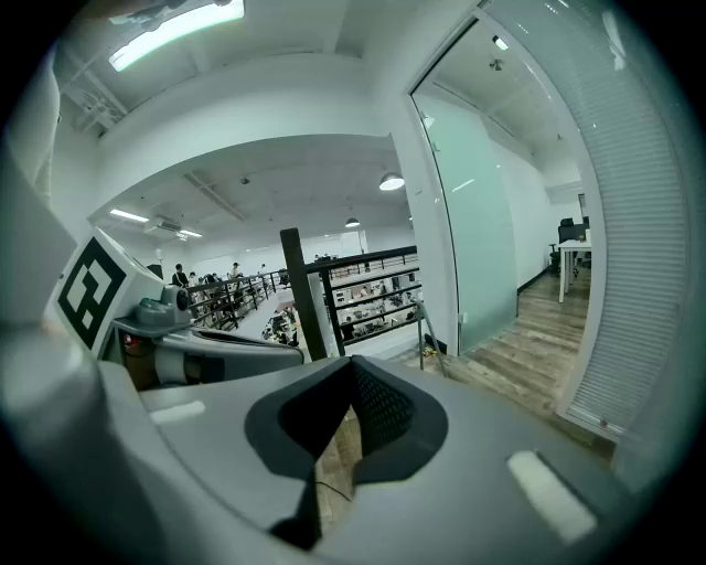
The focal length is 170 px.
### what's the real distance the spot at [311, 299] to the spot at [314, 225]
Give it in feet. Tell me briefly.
Somewhere around 15.3 feet.

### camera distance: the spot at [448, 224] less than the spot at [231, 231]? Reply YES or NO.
YES

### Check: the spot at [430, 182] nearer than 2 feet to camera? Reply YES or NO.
NO

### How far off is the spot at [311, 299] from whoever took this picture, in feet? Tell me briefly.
Depth: 4.4 feet.

